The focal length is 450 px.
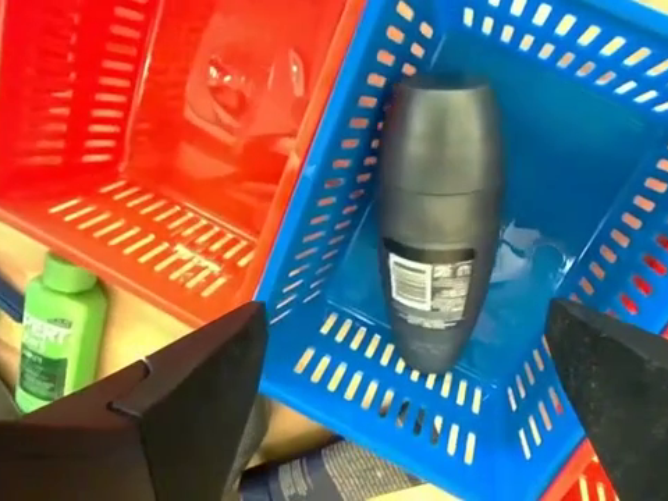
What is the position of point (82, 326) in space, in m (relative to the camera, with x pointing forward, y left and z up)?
(0.238, 0.126, -0.038)

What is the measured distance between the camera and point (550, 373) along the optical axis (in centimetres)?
16.0

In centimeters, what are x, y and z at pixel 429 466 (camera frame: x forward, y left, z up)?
(15.4, -3.3, -7.5)

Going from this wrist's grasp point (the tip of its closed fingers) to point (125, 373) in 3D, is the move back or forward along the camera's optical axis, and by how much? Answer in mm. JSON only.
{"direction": "back", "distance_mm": 36}

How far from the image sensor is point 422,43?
151 mm

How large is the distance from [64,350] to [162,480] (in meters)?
0.208

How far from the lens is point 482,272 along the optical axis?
155 millimetres

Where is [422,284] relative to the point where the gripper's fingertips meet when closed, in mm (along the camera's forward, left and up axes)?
(50, -11, 6)

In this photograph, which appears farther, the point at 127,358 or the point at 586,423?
the point at 127,358

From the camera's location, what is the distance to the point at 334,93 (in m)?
0.128

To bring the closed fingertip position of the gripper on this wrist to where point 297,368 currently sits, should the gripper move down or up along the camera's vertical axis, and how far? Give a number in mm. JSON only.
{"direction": "down", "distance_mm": 26}

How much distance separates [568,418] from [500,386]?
5.3cm

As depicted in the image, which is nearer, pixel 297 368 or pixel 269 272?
pixel 269 272

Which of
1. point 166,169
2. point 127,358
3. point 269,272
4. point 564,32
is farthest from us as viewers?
point 127,358

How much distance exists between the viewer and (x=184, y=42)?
0.643 feet

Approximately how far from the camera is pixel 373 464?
0.214 m

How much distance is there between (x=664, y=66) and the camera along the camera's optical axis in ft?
0.368

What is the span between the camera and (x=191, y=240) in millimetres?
200

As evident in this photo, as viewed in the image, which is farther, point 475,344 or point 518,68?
point 475,344

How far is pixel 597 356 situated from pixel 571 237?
0.322 feet

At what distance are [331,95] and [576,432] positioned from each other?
125 mm

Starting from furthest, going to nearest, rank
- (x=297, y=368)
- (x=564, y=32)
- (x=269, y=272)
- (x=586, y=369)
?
(x=297, y=368) > (x=269, y=272) > (x=564, y=32) > (x=586, y=369)

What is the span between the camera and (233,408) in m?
0.088

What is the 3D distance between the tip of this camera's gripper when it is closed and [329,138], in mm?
61

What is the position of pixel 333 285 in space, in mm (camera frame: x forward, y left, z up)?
(206, 0, -16)

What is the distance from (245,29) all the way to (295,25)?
0.072 ft

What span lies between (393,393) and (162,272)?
101 mm
